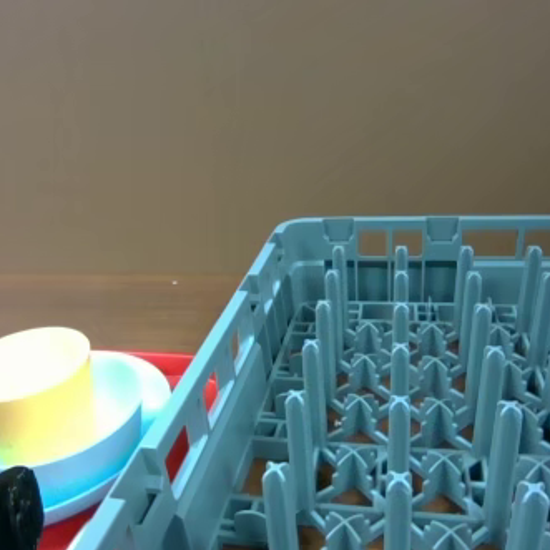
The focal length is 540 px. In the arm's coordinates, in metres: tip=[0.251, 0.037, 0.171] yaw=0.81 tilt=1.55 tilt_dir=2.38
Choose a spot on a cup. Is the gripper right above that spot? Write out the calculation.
Cup: at (22, 391)
Going straight down, the gripper lands: below the image
Gap right in the image ≈ -0.161 m
Gap up in the image ≈ 0.177 m
Image right, in the arm's axes = (cos(yaw), sin(yaw)) = (cos(0.81), sin(0.81)) = (0.689, 0.724)
Image up, in the arm's axes = (-sin(yaw), cos(yaw)) = (-0.724, 0.689)
Move = gap right * image right + gap up * image up = -0.161 * (0.689, 0.724) + 0.177 * (-0.724, 0.689) = (-0.239, 0.005) m
Target = tip + move = (0.251, 0.037) + (-0.239, 0.005) = (0.012, 0.042) m
Distance to move = sqrt((-0.239)^2 + 0.005^2) = 0.239 m
Lined up (within 0.02 m)? 0.239 >= 0.02, so no
